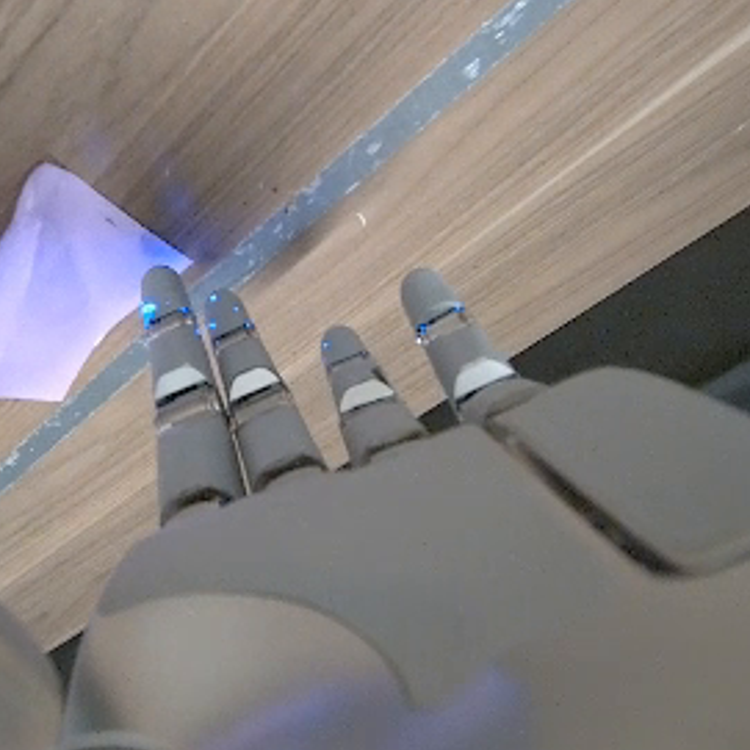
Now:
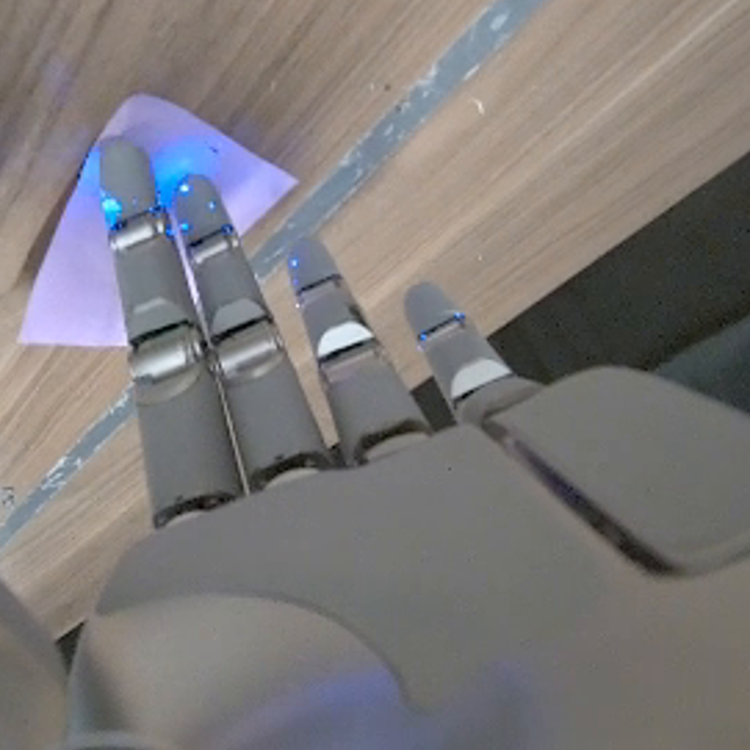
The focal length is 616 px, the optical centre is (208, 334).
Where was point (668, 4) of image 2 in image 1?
[521, 156]
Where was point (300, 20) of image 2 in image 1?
[191, 119]
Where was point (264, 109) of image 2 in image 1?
[158, 193]
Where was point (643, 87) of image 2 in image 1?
[508, 224]
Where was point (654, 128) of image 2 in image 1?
[522, 262]
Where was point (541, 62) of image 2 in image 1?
[414, 189]
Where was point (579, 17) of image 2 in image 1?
[445, 156]
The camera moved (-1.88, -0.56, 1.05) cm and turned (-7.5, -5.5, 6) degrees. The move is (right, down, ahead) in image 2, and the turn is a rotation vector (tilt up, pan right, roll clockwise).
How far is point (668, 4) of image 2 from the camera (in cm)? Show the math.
Same point in image 1: (521, 156)
Lens distortion: small, but non-square pixels can throw off triangulation
Estimated depth ≈ 20.6 cm
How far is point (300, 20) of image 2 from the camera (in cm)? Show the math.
Same point in image 1: (191, 119)
Lens distortion: small, but non-square pixels can throw off triangulation
Estimated depth ≈ 15.6 cm
